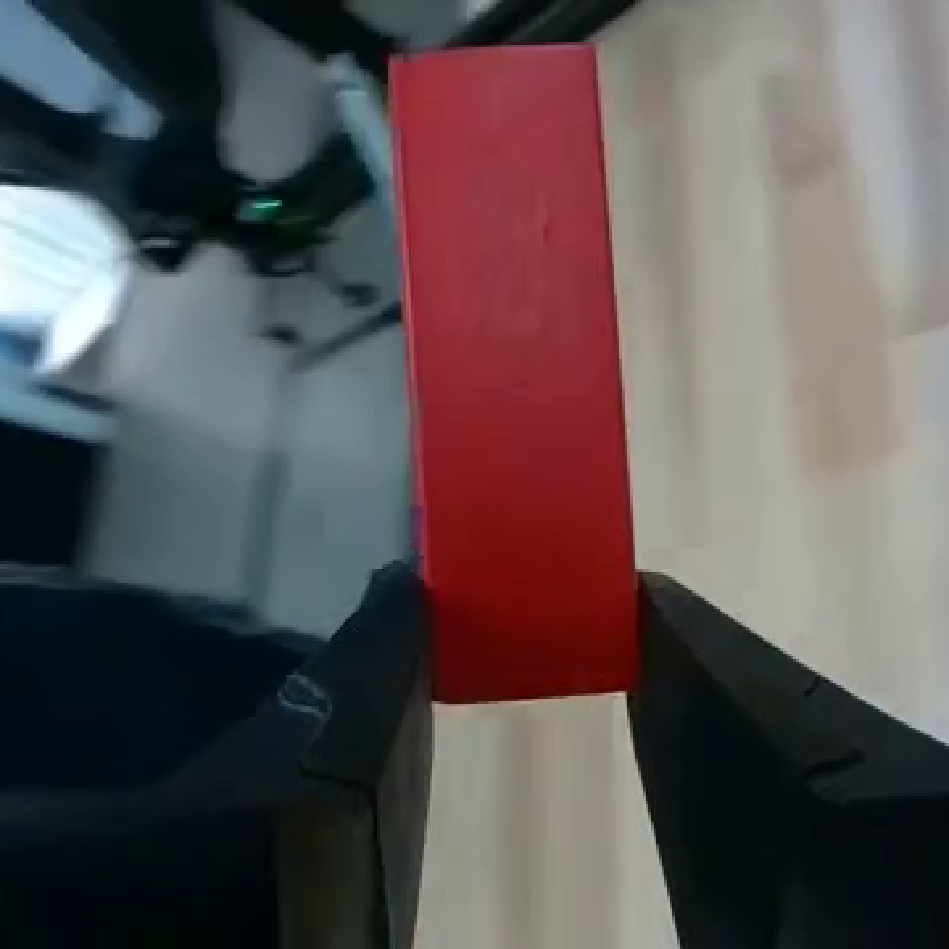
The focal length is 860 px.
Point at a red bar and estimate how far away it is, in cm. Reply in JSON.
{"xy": [510, 317], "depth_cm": 9.6}
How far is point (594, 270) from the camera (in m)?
0.097
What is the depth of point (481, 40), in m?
0.627
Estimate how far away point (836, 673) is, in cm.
32.4
